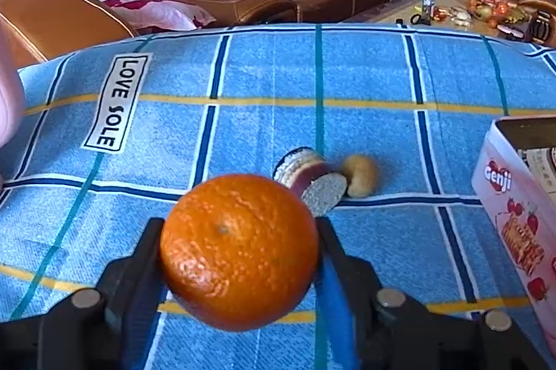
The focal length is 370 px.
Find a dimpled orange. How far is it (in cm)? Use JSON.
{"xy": [240, 248], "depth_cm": 8.9}
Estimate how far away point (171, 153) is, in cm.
25.4
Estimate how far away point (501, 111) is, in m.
0.242
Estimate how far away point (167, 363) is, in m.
0.140
